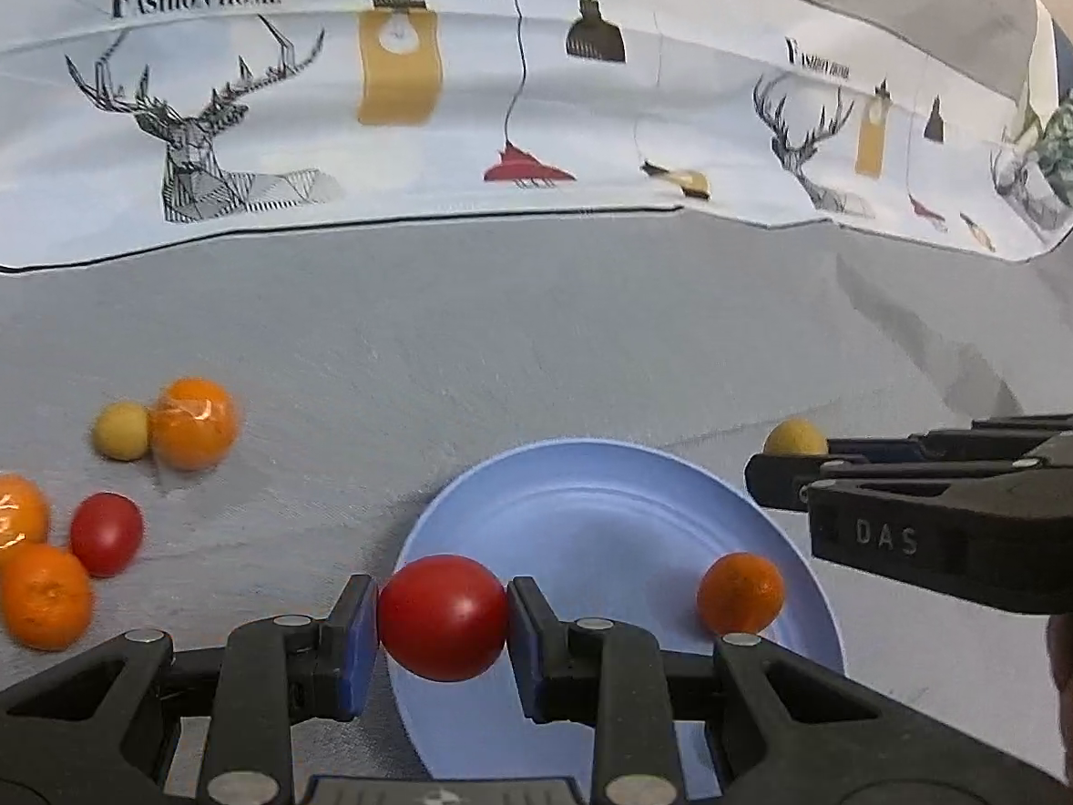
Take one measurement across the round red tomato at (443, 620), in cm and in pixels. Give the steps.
Actual size ~ 2.8 cm
Edges: (443, 555), (443, 682)
Size in the image = 682 - 555 = 127 px
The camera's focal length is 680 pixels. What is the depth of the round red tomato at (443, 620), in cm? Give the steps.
Distance from the camera = focal length * actual size / size in the image = 680 * 2.8 / 127 = 15.0 cm
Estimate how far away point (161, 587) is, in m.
0.246
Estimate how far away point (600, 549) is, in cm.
29.2
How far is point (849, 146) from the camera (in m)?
0.672
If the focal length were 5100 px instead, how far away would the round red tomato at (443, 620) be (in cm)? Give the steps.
Distance from the camera = focal length * actual size / size in the image = 5100 * 2.8 / 127 = 112.4 cm
